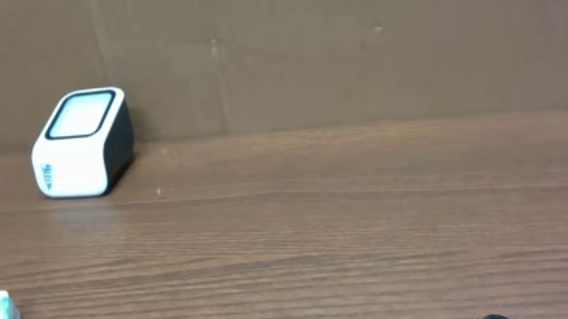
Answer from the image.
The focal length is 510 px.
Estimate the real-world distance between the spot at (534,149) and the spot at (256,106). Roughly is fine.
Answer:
31cm.
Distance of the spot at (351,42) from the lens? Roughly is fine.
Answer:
58cm.
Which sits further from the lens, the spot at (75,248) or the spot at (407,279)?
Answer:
The spot at (75,248).
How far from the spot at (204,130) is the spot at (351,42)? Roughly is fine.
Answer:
22cm.
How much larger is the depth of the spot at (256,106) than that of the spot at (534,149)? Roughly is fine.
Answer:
12cm.
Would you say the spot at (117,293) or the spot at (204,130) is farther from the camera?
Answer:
The spot at (204,130).
